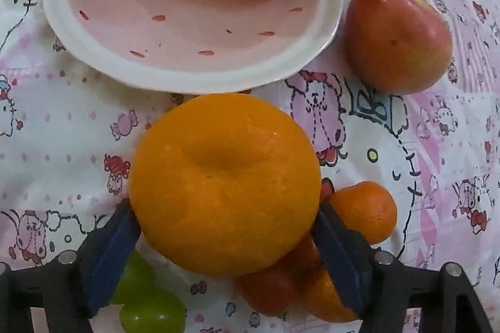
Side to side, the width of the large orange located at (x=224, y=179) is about 0.074 m.
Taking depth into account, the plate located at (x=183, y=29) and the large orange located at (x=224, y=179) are 0.107 m apart.
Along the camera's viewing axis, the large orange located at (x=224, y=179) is 0.090 m out.
